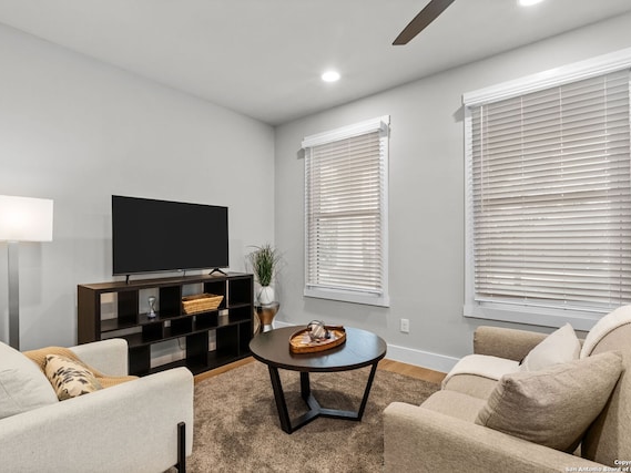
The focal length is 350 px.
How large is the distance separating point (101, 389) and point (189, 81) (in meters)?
2.82

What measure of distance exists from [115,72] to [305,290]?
288cm

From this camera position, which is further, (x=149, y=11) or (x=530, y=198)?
(x=530, y=198)

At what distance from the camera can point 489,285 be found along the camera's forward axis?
2935mm

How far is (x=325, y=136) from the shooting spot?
398 centimetres

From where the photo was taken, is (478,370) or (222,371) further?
(222,371)

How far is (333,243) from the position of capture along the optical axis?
399 cm

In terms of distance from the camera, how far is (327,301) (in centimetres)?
402

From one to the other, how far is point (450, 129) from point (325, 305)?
2.23 m

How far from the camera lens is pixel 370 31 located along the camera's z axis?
2593 mm

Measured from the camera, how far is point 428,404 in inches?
64.0

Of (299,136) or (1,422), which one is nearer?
(1,422)

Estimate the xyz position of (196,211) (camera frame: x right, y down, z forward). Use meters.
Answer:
(-1.16, -0.25, 3.39)

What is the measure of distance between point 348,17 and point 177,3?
1.13m

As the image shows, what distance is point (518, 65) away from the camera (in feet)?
9.30

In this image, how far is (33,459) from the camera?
1.10 metres

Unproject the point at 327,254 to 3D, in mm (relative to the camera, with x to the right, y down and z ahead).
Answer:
(135, 204, 4033)

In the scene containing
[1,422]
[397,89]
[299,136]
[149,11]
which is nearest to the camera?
[1,422]

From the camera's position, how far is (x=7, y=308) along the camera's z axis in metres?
2.41

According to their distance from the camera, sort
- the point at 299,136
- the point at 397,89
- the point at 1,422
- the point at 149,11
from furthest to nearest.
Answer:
the point at 299,136 → the point at 397,89 → the point at 149,11 → the point at 1,422

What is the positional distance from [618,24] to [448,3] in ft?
5.79

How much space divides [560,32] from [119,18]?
316 centimetres

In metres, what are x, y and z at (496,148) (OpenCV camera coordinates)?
(1.47, -0.71, 2.91)
